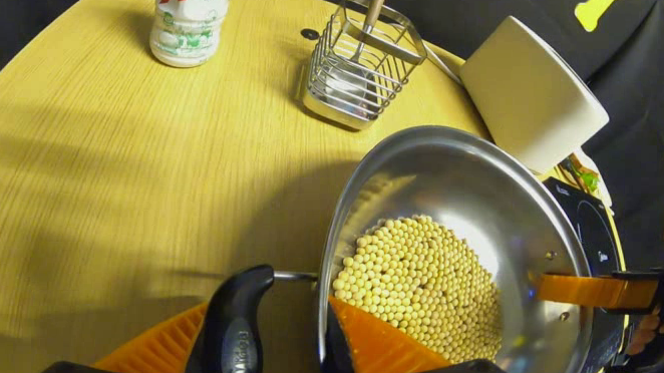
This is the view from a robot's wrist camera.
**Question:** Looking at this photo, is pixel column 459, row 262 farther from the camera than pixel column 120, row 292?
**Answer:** yes

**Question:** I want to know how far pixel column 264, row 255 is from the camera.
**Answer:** Its depth is about 18.9 cm.

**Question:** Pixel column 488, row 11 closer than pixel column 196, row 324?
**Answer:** no

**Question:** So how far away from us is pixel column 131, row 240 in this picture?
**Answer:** About 15.1 cm from the camera.

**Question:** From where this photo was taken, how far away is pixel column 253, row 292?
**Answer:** Roughly 11.4 cm from the viewpoint.

